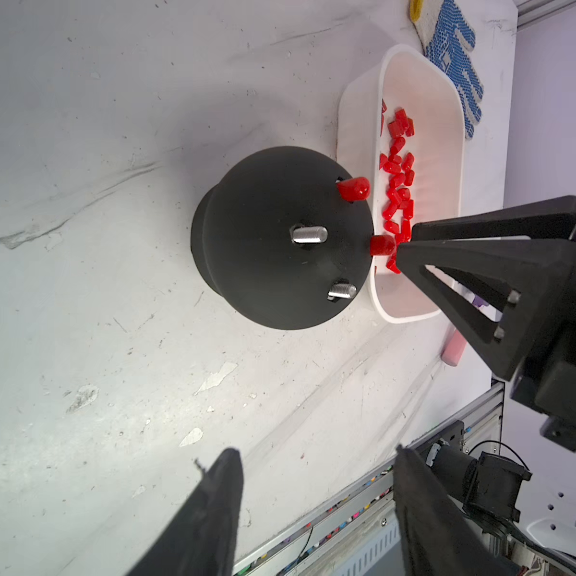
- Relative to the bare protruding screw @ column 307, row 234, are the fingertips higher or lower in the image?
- lower
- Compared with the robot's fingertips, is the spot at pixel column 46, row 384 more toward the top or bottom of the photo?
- top
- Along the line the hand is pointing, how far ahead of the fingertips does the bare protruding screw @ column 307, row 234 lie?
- about 0.102 meters
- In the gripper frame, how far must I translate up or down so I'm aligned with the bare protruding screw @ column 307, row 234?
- up by 0.032 meters
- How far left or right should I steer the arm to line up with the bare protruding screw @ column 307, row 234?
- left by 0.009 meters
